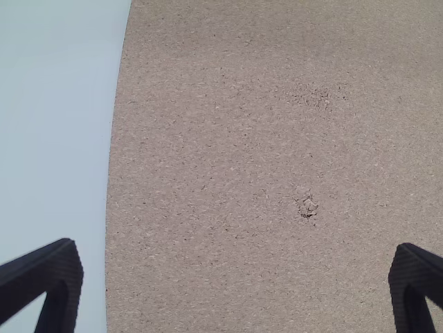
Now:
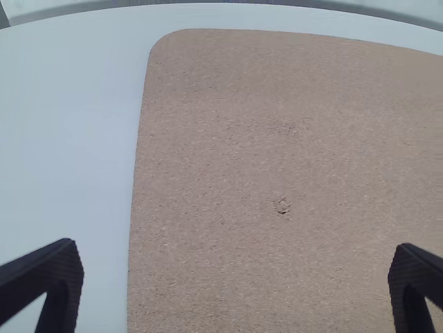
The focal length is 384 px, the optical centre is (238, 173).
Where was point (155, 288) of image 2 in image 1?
[139, 313]
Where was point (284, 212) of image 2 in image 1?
[309, 215]
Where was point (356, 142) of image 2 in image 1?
[404, 120]
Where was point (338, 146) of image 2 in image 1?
[382, 125]
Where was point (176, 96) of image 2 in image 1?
[168, 48]
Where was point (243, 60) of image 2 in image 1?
[260, 0]
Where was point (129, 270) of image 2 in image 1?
[106, 289]
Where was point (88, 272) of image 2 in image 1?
hidden
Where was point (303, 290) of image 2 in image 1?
[326, 316]
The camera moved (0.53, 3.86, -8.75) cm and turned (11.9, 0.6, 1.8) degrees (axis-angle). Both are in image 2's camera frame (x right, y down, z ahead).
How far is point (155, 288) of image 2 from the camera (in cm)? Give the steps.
Same point in image 1: (139, 313)
Lens distortion: too large to triangulate
Depth by eye ≈ 27.1 cm
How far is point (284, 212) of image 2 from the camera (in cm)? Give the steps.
Same point in image 1: (309, 215)
Lens distortion: small
Without the rotation = (309, 215) rotated by (-11.9, -0.6, -1.8) degrees = (311, 296)
Parallax in y = 296 - 212 = 84 px
Pixels from centre = 296 - 173 = 123 px
Depth = (focal length · move down - pixels from centre · move ahead) / parallax = (384 · 3.86 - 123 · (-8.75)) / 84 = (1482.24 - (-1076.25)) / 84 = 2558.49 / 84 = 30.5 cm
